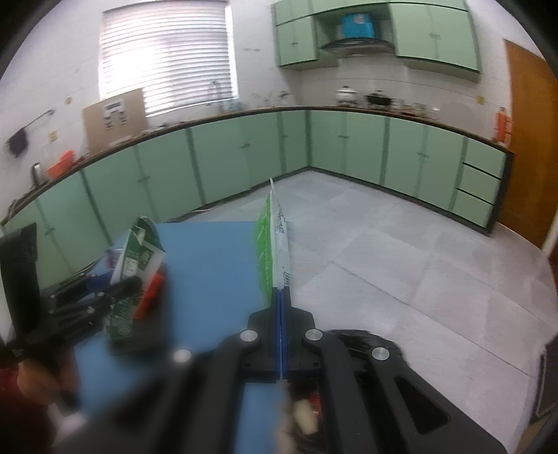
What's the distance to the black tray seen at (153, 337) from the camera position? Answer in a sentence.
The depth of the black tray seen at (153, 337) is 11.7 in.
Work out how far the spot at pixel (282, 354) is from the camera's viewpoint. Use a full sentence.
The distance from the camera to the spot at pixel (282, 354) comes out to 3.0 in.
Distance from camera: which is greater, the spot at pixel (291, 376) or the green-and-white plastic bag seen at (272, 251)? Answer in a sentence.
Between the spot at pixel (291, 376) and the green-and-white plastic bag seen at (272, 251), the more distant from the lens is the green-and-white plastic bag seen at (272, 251).
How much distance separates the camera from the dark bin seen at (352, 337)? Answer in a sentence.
In camera coordinates, the dark bin seen at (352, 337) has a depth of 19.6 in.
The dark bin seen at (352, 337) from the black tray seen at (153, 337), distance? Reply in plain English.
Straight-line distance, the dark bin seen at (352, 337) to the black tray seen at (153, 337): 18.3 in.
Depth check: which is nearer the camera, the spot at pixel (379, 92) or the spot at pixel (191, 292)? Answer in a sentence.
Of the spot at pixel (379, 92) and the spot at pixel (191, 292), the shallower in depth is the spot at pixel (191, 292).
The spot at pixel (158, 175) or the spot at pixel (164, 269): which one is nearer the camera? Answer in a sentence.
Between the spot at pixel (158, 175) and the spot at pixel (164, 269), the one that comes first in depth is the spot at pixel (164, 269).
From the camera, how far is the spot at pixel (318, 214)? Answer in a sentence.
The spot at pixel (318, 214) lies at roughly 64.3 in from the camera.
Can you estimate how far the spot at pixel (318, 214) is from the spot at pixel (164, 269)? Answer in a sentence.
As the crow flies, the spot at pixel (164, 269) to the spot at pixel (318, 214) is 54.0 in.
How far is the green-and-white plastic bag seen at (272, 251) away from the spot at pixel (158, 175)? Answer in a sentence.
Taking depth into account, the green-and-white plastic bag seen at (272, 251) and the spot at pixel (158, 175) are 63.8 in apart.
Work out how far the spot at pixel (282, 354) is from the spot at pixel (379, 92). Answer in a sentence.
The vector from the spot at pixel (282, 354) to the spot at pixel (379, 92) has a length of 92.9 in.
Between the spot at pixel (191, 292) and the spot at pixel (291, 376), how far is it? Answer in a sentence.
The segment joining the spot at pixel (291, 376) and the spot at pixel (191, 292) has a length of 14.8 in.
